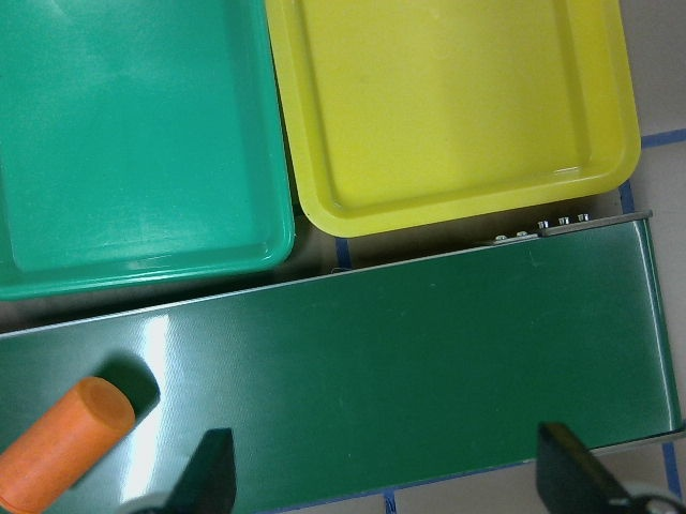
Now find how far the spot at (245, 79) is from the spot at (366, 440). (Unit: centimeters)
approximately 28.9 cm

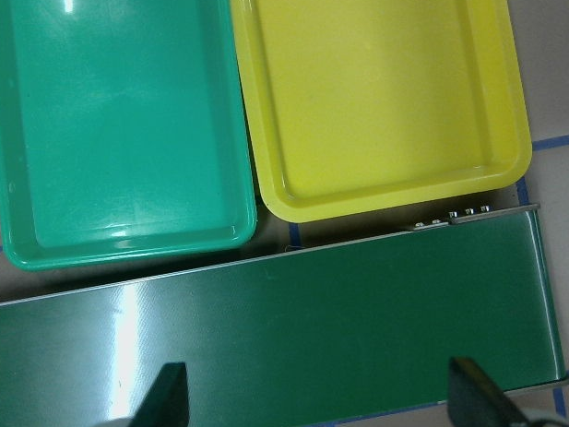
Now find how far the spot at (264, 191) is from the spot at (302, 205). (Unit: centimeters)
approximately 4.1 cm

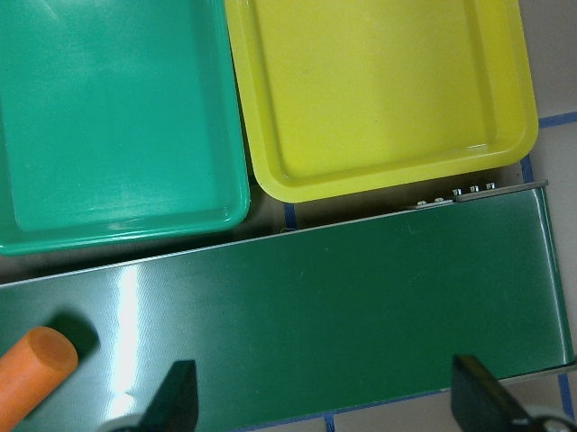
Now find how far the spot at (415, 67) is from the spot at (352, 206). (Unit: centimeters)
approximately 14.7 cm

